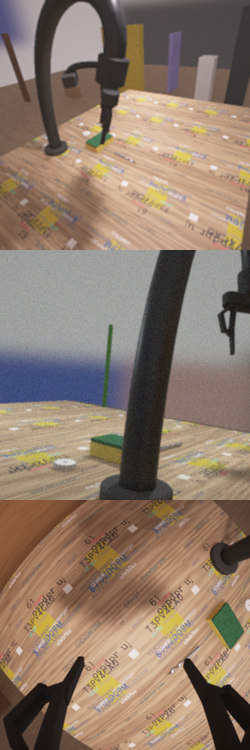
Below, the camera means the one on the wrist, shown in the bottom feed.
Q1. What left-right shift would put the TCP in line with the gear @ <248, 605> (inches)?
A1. 13.3 in right.

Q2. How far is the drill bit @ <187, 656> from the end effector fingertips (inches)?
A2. 9.9 in.

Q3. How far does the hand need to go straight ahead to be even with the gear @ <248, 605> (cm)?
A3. 22.0 cm.

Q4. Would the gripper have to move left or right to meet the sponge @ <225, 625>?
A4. Right.

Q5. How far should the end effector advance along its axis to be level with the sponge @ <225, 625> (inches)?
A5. 7.0 in.

